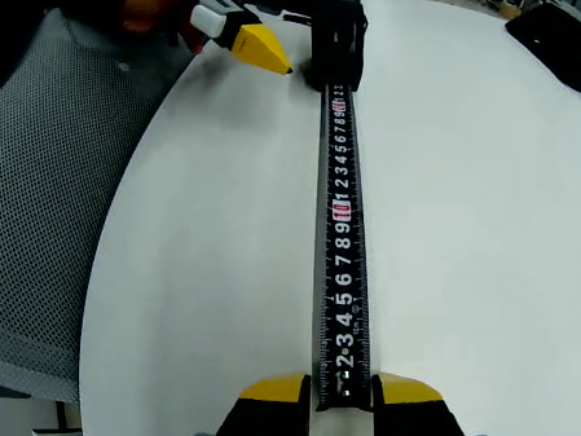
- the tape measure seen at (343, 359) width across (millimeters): 23
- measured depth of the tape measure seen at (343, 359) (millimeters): 118
